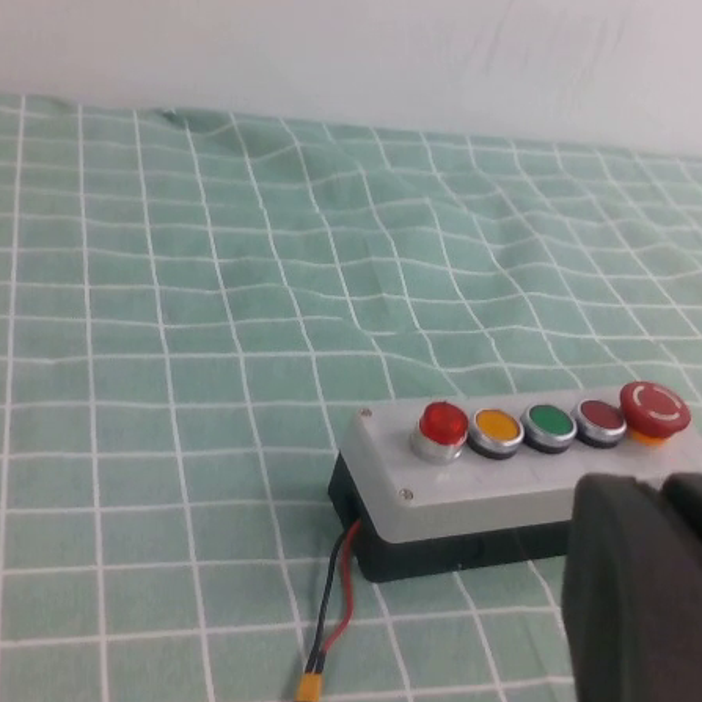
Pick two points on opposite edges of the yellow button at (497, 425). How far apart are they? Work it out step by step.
Real size ≈ 2.3 cm
Opposite edges: (478, 425), (519, 425)
Size in pixels = 519 - 478 = 41 px
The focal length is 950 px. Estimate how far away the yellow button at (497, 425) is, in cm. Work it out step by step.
Depth = focal length × real size / size in pixels = 950 × 2.3 / 41 = 53.3 cm
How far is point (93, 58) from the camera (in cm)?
81.5
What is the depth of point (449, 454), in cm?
48.3
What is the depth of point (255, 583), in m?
0.492
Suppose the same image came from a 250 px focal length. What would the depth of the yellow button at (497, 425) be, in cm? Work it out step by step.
Depth = focal length × real size / size in pixels = 250 × 2.3 / 41 = 14.0 cm
